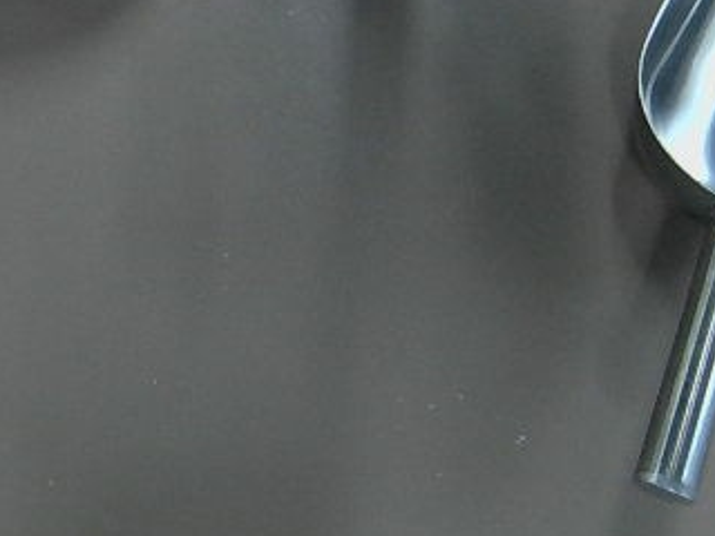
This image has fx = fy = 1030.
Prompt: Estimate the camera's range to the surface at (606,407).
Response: 38.5 centimeters

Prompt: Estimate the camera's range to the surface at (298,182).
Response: 39.6 centimeters

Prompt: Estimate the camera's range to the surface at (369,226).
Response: 39.4 centimeters

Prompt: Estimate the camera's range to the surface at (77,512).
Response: 37.7 centimeters

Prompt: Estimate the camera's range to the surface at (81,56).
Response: 40.3 centimeters

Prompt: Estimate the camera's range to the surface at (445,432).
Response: 38.3 centimeters

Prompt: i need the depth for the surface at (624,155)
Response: 39.9 centimeters

